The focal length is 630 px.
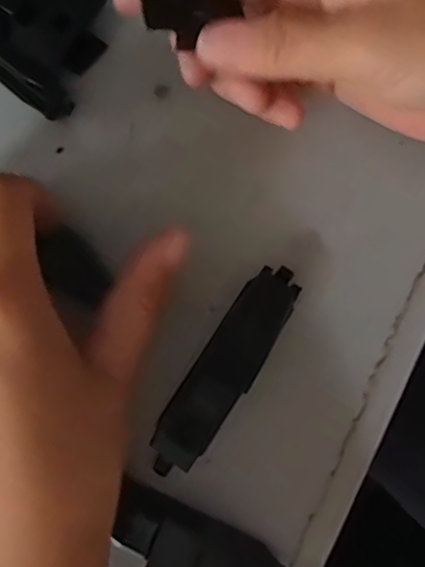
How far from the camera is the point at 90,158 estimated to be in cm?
24.6

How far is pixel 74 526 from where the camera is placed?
177 mm

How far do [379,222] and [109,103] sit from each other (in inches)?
4.68

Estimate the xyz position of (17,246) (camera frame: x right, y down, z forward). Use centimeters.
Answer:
(-5.8, -1.1, 18.5)

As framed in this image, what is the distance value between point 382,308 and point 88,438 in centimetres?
12.0

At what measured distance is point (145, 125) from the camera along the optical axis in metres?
0.25

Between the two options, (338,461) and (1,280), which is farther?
(338,461)

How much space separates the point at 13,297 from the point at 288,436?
0.12 m

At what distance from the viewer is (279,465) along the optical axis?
0.779 ft

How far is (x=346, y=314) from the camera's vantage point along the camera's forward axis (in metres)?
0.24

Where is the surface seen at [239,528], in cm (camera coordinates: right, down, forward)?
(0.9, 8.2, 23.2)

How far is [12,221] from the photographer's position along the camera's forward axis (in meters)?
0.19

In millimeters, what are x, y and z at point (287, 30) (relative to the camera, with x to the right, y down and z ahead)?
(24, -81, 193)

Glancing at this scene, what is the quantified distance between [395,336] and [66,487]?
13.1 cm

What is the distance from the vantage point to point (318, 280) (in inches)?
9.63

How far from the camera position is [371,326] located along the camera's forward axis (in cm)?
24.4

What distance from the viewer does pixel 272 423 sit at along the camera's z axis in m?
0.24

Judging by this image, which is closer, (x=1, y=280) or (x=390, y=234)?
(x=1, y=280)

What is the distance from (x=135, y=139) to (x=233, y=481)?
133 mm

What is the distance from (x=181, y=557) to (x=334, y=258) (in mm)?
116

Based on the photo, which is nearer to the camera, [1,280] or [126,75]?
[1,280]
